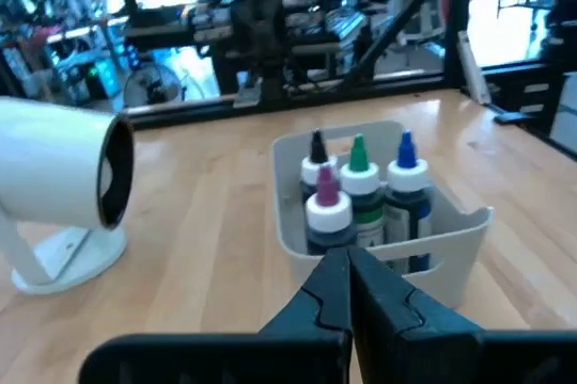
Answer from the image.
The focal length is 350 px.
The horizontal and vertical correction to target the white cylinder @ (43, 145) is 218 millimetres to the left and 2 millimetres up.
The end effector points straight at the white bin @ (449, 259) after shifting 80 millimetres to the right and 61 millimetres down.
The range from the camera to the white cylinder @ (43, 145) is 265 millimetres.
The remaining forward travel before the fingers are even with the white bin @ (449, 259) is 102 millimetres.
